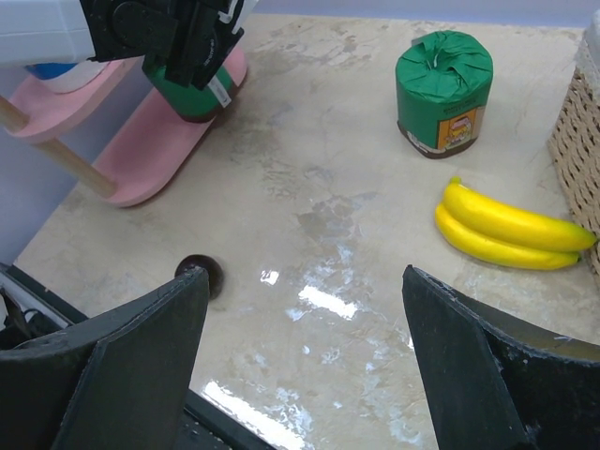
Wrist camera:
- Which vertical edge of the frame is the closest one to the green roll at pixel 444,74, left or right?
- right
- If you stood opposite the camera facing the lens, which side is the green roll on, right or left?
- left
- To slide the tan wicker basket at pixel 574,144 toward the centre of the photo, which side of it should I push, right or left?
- right
